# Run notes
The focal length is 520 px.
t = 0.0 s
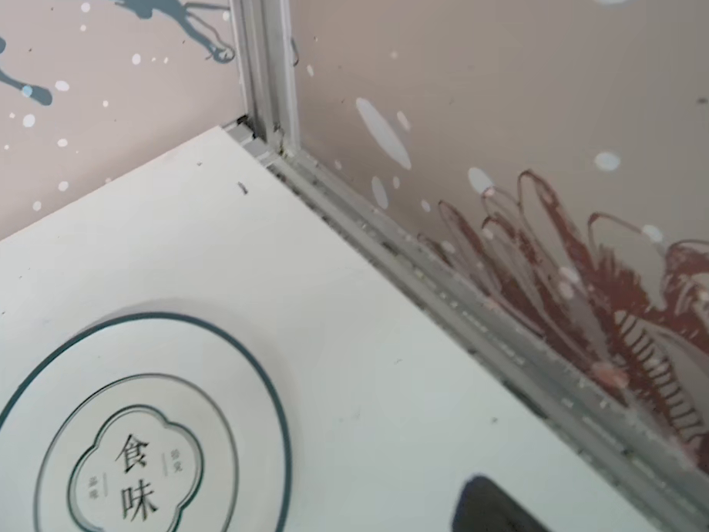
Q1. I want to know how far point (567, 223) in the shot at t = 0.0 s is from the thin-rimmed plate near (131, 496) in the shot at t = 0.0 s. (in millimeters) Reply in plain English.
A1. I get 281 mm.

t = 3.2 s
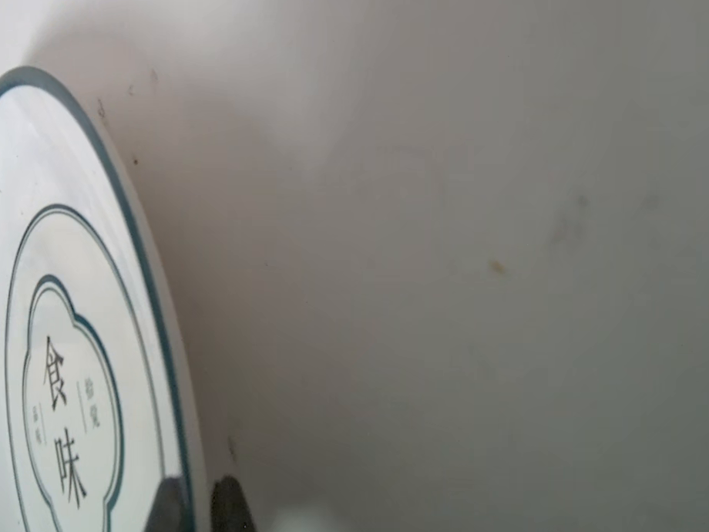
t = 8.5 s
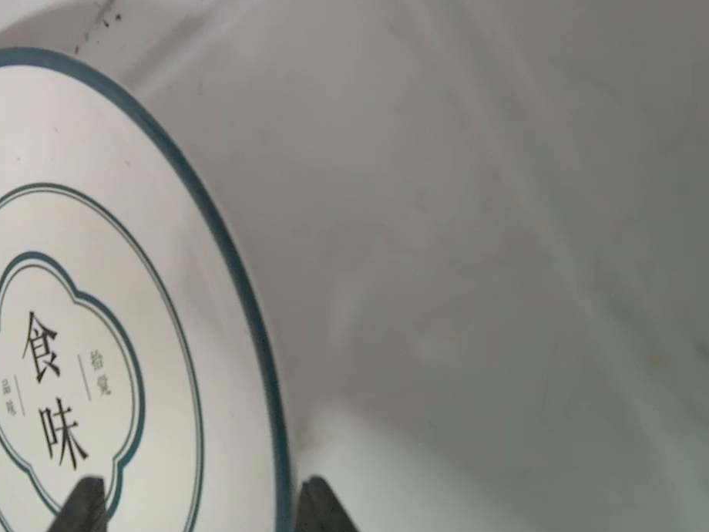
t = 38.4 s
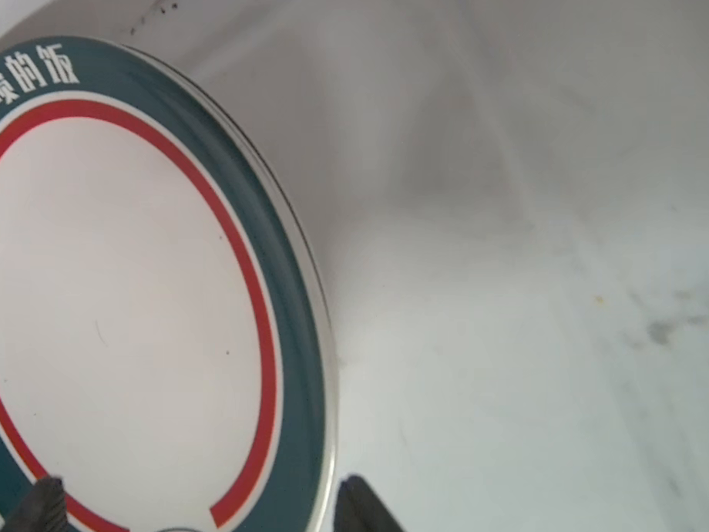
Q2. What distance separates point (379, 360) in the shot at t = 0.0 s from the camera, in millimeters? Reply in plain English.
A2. That's 345 mm.

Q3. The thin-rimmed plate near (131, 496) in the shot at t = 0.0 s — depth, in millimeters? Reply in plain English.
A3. I'd say 284 mm.

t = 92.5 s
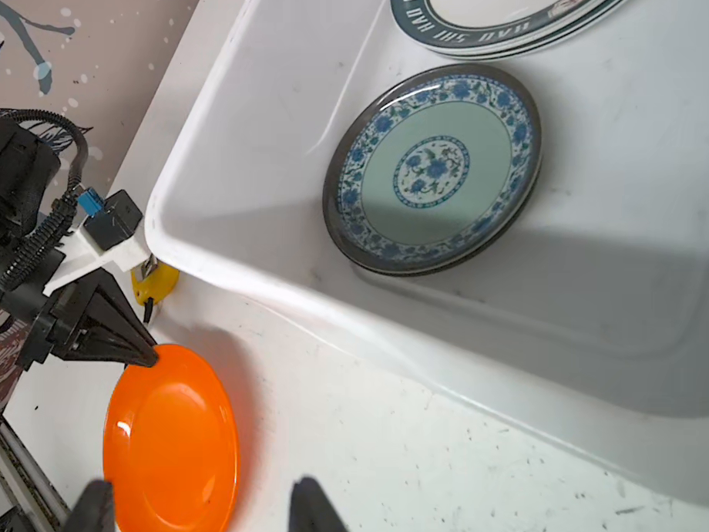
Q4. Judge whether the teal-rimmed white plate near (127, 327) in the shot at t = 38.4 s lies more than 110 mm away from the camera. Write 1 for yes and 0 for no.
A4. 1

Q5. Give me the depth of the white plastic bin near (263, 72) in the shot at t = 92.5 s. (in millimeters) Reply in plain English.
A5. It's roughly 366 mm from the lens.

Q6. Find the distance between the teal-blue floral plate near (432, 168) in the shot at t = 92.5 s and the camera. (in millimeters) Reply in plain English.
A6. That's 395 mm.

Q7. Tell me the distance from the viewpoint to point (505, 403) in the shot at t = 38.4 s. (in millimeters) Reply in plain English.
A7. I'd say 143 mm.

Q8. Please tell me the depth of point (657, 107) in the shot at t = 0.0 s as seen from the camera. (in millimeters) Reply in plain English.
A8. Its depth is about 260 mm.

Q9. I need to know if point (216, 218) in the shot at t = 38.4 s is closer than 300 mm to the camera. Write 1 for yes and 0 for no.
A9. 1

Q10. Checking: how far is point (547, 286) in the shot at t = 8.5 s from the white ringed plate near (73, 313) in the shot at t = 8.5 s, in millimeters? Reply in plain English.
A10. Looks like 114 mm.

